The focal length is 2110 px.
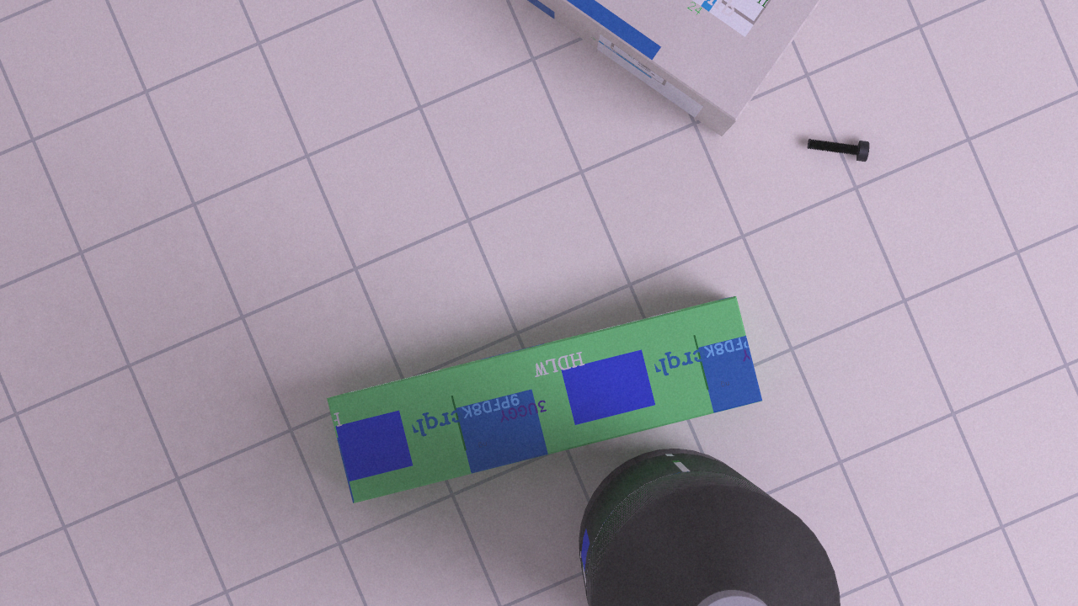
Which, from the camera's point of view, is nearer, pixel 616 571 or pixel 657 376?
pixel 616 571

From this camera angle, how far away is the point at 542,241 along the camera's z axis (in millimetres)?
978

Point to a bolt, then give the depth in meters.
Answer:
(842, 148), 0.972 meters

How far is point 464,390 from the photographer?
3.082 ft

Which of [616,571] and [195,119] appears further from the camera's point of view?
[195,119]

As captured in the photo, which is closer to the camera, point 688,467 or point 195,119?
point 688,467

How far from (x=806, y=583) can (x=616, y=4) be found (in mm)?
297

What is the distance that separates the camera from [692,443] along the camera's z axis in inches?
38.44

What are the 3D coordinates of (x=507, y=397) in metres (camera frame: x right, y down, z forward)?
(-0.014, 0.042, 0.939)

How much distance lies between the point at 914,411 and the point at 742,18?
205 millimetres

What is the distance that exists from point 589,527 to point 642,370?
8.5cm

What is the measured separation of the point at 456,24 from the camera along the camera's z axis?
979 millimetres

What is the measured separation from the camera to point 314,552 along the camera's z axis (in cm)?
97.6

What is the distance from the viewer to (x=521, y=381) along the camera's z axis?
940 millimetres

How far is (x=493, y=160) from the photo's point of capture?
978mm

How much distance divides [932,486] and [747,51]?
0.225 m

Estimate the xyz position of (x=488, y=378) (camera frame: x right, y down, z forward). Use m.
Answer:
(-0.023, 0.034, 0.940)

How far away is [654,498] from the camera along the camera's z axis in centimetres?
75.3
